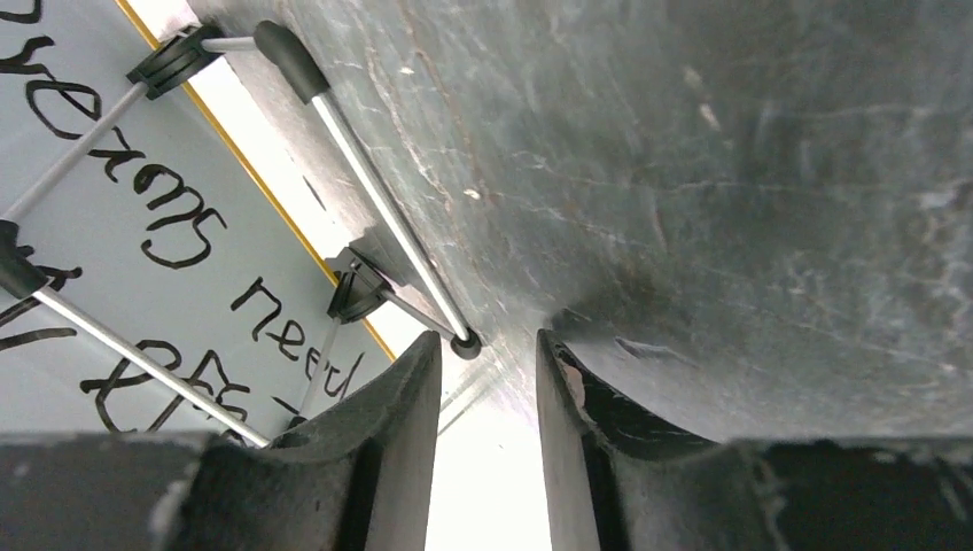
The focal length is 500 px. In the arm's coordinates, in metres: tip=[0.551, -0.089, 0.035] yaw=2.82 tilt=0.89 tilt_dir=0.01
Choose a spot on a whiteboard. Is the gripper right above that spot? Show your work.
Whiteboard: at (160, 240)
Spot straight below the gripper: (522, 310)
Gap right in the picture ≈ -0.142 m
Gap up in the picture ≈ -0.047 m (measured in the arm's xy plane; from this camera angle, the point appears above the landing spot)
Picture right, in the arm's axes = (cos(yaw), sin(yaw)) = (cos(2.82), sin(2.82)) = (-0.949, 0.316)
Picture up, in the arm's axes = (-sin(yaw), cos(yaw)) = (-0.316, -0.949)
Move = gap right · picture right + gap up · picture up = -0.142 · (-0.949, 0.316) + (-0.047) · (-0.316, -0.949) = (0.150, 0.000) m
New position = tip + move = (0.551, -0.089) + (0.150, 0.000) = (0.701, -0.089) m
Distance to move = √(0.150² + 0.000²) = 0.150 m
Lined up (within 0.02 m)? 0.150 ≥ 0.02, so no
